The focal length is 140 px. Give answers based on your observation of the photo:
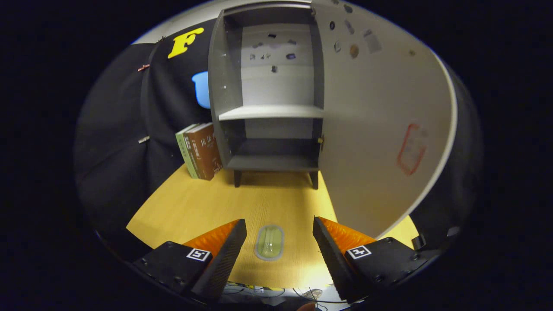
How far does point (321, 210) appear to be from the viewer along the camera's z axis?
0.43 meters

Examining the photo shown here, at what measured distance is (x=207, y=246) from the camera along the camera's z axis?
0.08m

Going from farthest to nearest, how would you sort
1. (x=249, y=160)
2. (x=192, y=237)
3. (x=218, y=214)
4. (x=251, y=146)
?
(x=251, y=146), (x=249, y=160), (x=218, y=214), (x=192, y=237)

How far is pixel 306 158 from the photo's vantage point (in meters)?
0.54

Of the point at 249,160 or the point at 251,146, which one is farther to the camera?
the point at 251,146

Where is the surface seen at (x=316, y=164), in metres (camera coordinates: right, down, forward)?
(0.133, 0.013, 0.497)

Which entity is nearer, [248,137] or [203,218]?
[203,218]

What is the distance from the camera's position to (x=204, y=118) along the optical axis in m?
0.72

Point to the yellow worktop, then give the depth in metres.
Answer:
[194,207], 0.455 metres

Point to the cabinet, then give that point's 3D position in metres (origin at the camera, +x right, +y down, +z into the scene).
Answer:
(270, 99), at (-0.047, -0.341, 0.623)

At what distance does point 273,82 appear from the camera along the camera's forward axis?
57.3 centimetres

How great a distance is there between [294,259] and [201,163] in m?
0.54

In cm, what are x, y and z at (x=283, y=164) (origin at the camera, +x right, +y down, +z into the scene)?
(1.3, 1.5, 50.7)

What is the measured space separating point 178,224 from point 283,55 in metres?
0.94

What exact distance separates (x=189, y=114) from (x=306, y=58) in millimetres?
727

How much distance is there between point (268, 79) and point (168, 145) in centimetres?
77.3

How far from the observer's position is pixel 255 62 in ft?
1.69

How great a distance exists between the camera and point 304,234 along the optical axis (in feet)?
1.16

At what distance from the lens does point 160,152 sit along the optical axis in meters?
0.70
